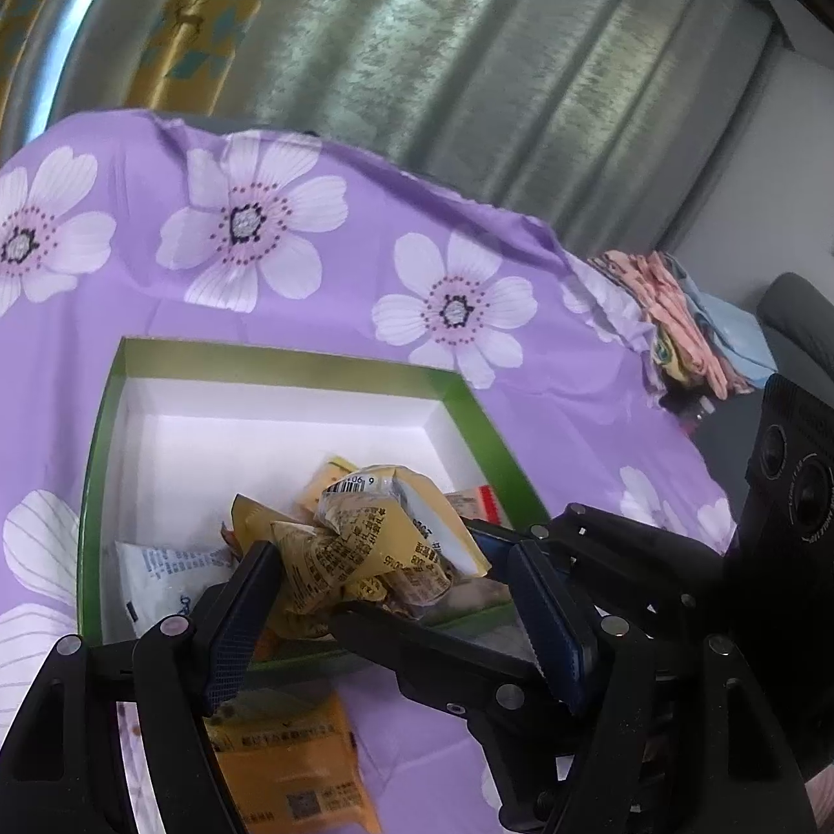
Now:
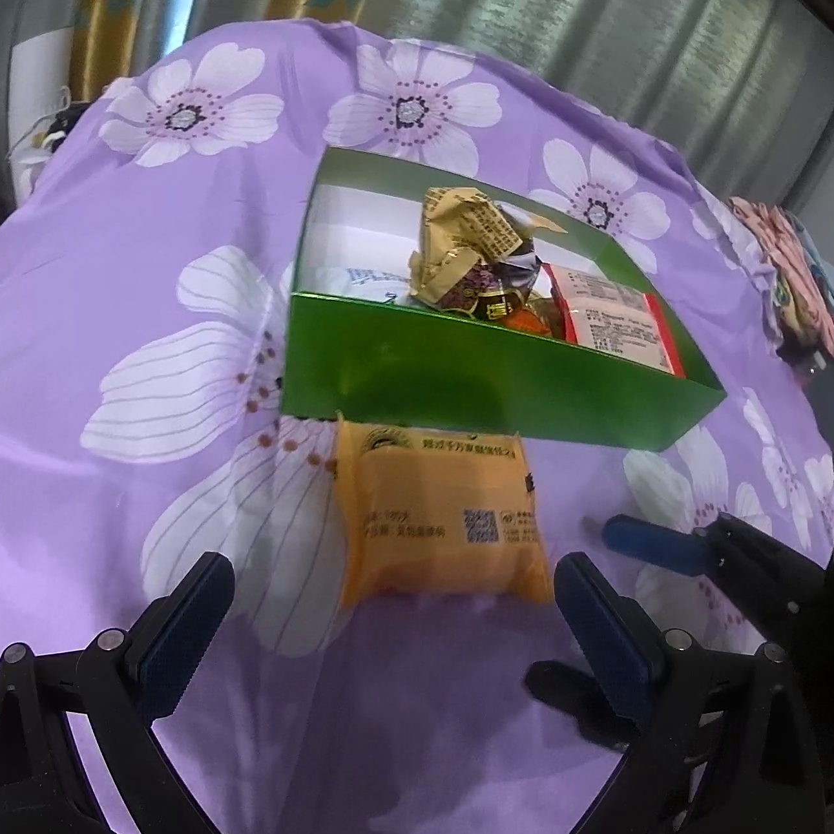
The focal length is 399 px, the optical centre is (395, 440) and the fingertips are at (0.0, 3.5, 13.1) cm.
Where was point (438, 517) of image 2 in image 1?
[265, 805]
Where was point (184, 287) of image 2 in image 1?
[9, 550]
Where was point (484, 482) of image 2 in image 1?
[302, 765]
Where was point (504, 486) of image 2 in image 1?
[322, 764]
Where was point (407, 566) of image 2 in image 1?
out of view
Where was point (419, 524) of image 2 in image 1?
[251, 813]
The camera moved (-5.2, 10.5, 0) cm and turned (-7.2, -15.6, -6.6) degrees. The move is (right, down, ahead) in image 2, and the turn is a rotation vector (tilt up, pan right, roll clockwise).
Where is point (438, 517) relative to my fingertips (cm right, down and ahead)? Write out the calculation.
Match in image 1: (265, 805)
Lens distortion: too large to triangulate
Estimated depth ≈ 13.7 cm
Right of the camera = (x - centre x) × depth / focal length = (438 - 395) × 13.7 / 399 = 1.5 cm
Down from the camera = (y - centre y) × depth / focal length = (517 - 440) × 13.7 / 399 = 2.6 cm
Offset = (right, down, depth) - fingertips = (1.5, 2.6, 13.7) - (0.0, 3.5, 13.1) = (1.5, -0.9, 0.6) cm
Between the fingers? maybe
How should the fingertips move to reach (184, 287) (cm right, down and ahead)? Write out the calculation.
Match in image 1: (9, 550)
Lens distortion: too large to triangulate
Estimated depth ≈ 19.2 cm
Right of the camera ≈ -12.0 cm
Down from the camera ≈ -8.7 cm
Offset = (right, down, depth) - fingertips = (-12.0, -8.7, 19.2) - (0.0, 3.5, 13.1) = (-12.0, -12.2, 6.1) cm
Between the fingers? no
